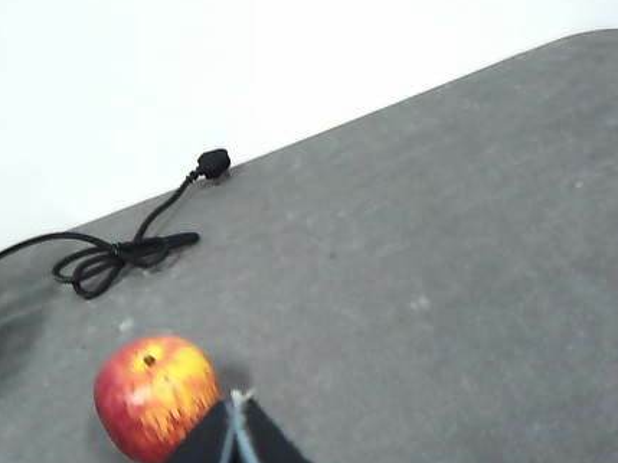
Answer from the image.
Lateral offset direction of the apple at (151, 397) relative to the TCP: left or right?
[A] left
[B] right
[A]
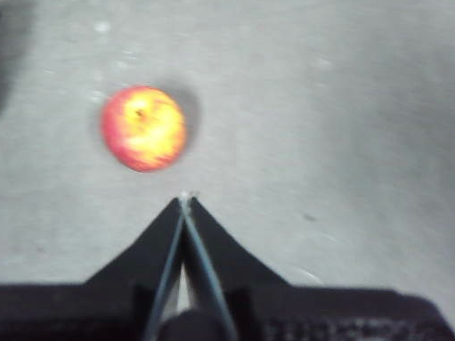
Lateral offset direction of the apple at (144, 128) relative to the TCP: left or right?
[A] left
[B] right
[A]
